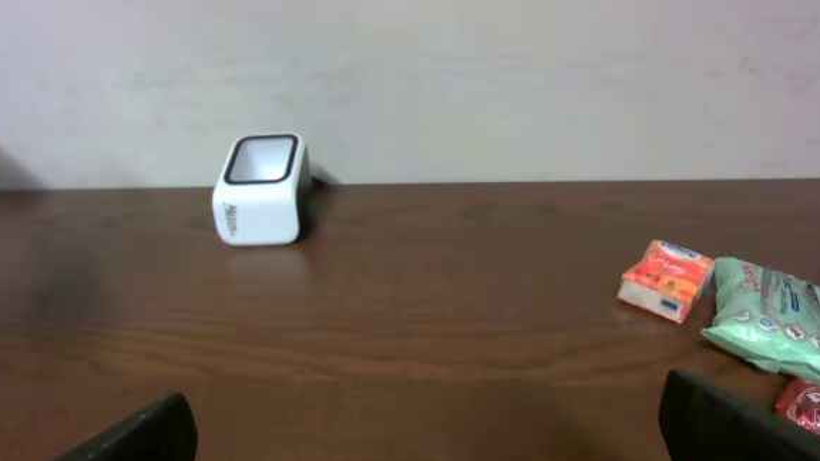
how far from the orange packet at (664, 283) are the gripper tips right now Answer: ~33.6 cm
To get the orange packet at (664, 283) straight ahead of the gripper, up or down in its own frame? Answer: down
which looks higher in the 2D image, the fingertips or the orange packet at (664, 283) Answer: the orange packet at (664, 283)
